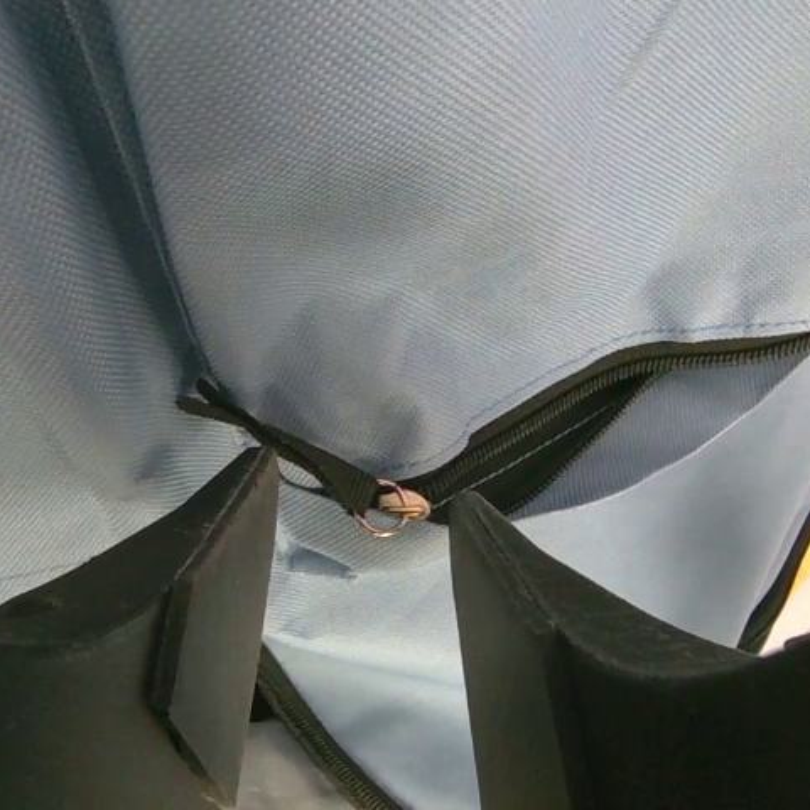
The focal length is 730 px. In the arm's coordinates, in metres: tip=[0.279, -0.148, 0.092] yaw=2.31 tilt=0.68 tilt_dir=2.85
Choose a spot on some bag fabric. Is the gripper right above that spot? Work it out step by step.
Bag fabric: at (481, 193)
Spot straight below the gripper: (330, 476)
Offset right in the image ≈ 0.025 m
Offset up in the image ≈ 0.060 m
Image right, in the arm's axes = (cos(yaw), sin(yaw)) = (cos(2.31), sin(2.31)) = (-0.674, 0.739)
Image up, in the arm's axes = (-sin(yaw), cos(yaw)) = (-0.739, -0.674)
Move = offset right · image right + offset up · image up = 0.025 · (-0.674, 0.739) + 0.060 · (-0.739, -0.674) = (-0.061, -0.022) m
Target = tip + move = (0.279, -0.148) + (-0.061, -0.022) = (0.218, -0.170) m
Distance to move = √((-0.061)² + (-0.022)²) = 0.065 m
Lined up (within 0.02 m)? 0.065 ≥ 0.02, so no
